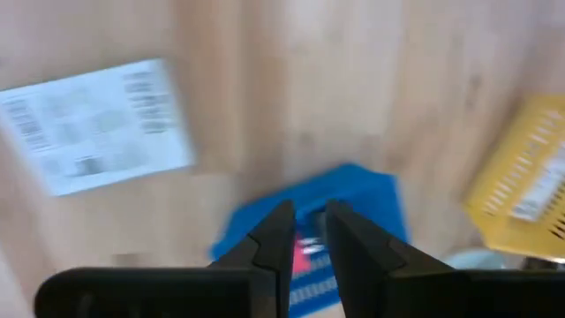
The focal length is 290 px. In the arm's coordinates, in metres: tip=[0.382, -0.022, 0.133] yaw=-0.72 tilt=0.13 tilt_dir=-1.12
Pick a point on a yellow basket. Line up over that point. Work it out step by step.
Yellow basket: pixel (515, 202)
Where the gripper would land: (275, 114)
Error right in the picture ≈ 0.213 m
Error up in the picture ≈ -0.078 m
Picture right, in the arm's axes = (cos(yaw), sin(yaw)) = (cos(-0.72), sin(-0.72)) = (0.752, -0.659)
Picture up, in the arm's axes = (-sin(yaw), cos(yaw)) = (0.659, 0.752)
Move = error right × picture right + error up × picture up = 0.213 × (0.752, -0.659) + (-0.078) × (0.659, 0.752) = (0.109, -0.199) m
New position = tip + move = (0.382, -0.022) + (0.109, -0.199) = (0.491, -0.221) m
Length of the move = √(0.109² + (-0.199)²) = 0.227 m
Lined up before moving (within 0.02 m)? 0.227 ≥ 0.02, so no
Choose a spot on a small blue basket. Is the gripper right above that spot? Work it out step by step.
Small blue basket: pixel (351, 185)
Where the gripper would land: (275, 114)
Error right in the picture ≈ 0.054 m
Error up in the picture ≈ -0.045 m
Picture right, in the arm's axes = (cos(yaw), sin(yaw)) = (cos(-0.72), sin(-0.72)) = (0.752, -0.659)
Picture up, in the arm's axes = (-sin(yaw), cos(yaw)) = (0.659, 0.752)
Move = error right × picture right + error up × picture up = 0.054 × (0.752, -0.659) + (-0.045) × (0.659, 0.752) = (0.011, -0.069) m
New position = tip + move = (0.382, -0.022) + (0.011, -0.069) = (0.393, -0.091) m
Length of the move = √(0.011² + (-0.069)²) = 0.070 m
Lined up (within 0.02 m)? 0.070 ≥ 0.02, so no
